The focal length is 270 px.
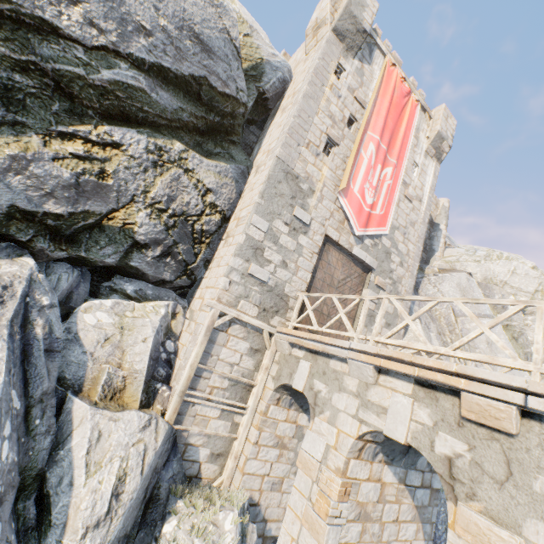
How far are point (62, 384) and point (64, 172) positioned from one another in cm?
469

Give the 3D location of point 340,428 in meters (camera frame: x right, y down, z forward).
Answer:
(1.44, 3.30, 5.73)

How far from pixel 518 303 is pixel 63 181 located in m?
9.07

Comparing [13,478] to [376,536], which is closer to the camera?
[13,478]

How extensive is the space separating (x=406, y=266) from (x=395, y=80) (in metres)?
8.71

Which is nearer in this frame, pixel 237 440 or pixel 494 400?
pixel 494 400

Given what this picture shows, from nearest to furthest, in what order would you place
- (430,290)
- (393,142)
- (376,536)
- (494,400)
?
(494,400) < (376,536) < (393,142) < (430,290)

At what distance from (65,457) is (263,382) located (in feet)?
15.9

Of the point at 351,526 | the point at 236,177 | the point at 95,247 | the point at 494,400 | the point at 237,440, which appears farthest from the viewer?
the point at 236,177

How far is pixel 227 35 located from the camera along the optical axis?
949 centimetres

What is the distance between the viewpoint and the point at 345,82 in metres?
11.3

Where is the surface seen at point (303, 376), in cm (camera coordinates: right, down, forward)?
(81, 273, 713)

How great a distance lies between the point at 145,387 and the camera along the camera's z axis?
6828 millimetres

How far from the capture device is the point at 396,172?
42.0 ft

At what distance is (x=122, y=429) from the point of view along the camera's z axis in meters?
5.58

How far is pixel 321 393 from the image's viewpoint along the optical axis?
651 cm

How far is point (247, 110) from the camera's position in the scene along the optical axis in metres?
10.6

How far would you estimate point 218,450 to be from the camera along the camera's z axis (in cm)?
765

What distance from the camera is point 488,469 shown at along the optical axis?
3.73m

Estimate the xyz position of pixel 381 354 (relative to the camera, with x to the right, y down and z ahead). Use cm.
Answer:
(217, 163, 541)

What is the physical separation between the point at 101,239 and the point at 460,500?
899cm

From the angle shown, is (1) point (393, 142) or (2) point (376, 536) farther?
(1) point (393, 142)

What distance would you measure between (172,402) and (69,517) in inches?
103
